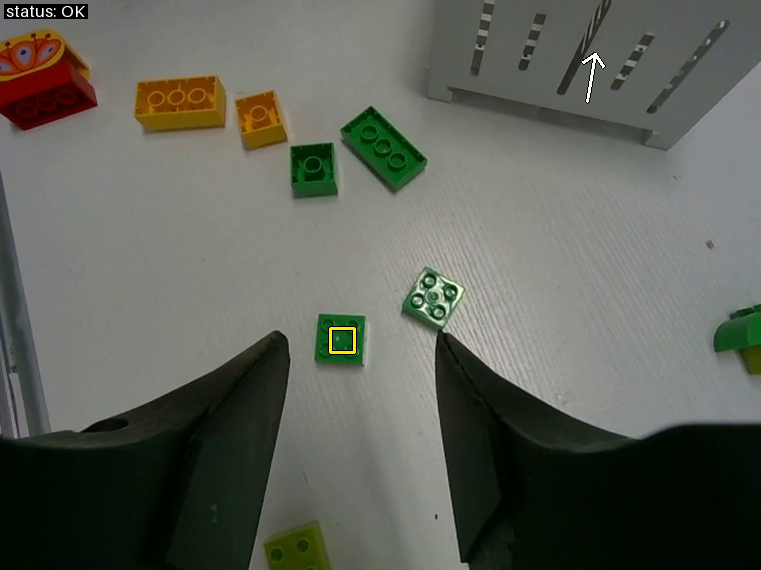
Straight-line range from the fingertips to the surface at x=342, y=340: 159 millimetres.
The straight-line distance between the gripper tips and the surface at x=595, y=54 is 254 millimetres.
